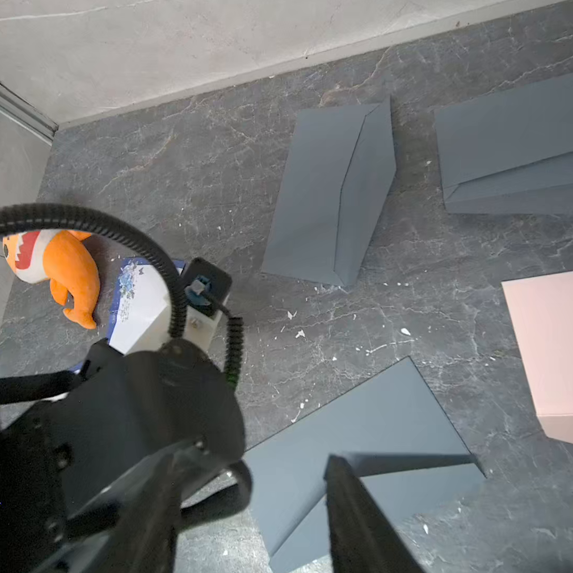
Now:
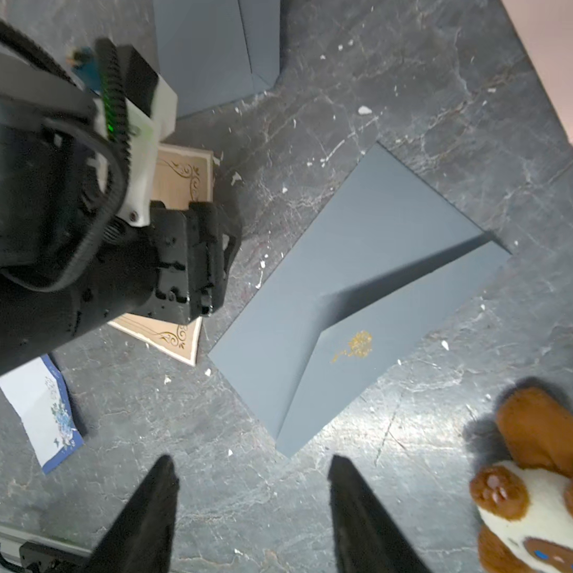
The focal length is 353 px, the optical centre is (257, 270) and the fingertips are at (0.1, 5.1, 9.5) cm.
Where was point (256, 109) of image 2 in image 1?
[329, 295]
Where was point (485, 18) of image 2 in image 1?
[496, 312]
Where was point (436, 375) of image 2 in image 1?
[414, 551]
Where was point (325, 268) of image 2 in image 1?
[349, 429]
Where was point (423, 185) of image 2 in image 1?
[434, 401]
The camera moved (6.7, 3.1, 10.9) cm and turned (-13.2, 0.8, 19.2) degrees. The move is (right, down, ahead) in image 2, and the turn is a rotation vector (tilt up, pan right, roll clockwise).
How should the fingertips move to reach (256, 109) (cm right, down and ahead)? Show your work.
Match in image 1: (329, 295)
Lens distortion: small, but non-square pixels can throw off triangulation
Depth ≈ 28.7 cm
Right of the camera ≈ -0.1 cm
Down from the camera ≈ -12.2 cm
Offset = (right, down, depth) - fingertips = (-0.1, -12.2, 28.7) - (0.1, 5.1, 9.5) = (-0.2, -17.3, 19.2) cm
Would the fingertips close on that exact spot? no
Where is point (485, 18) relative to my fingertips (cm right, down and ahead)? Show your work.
Match in image 1: (496, 312)
Lens distortion: small, but non-square pixels can throw off triangulation
Depth ≈ 21.4 cm
Right of the camera ≈ 13.9 cm
Down from the camera ≈ -14.2 cm
Offset = (right, down, depth) - fingertips = (13.9, -14.2, 21.4) - (0.1, 5.1, 9.5) = (13.8, -19.3, 11.9) cm
Would the fingertips close on that exact spot? no
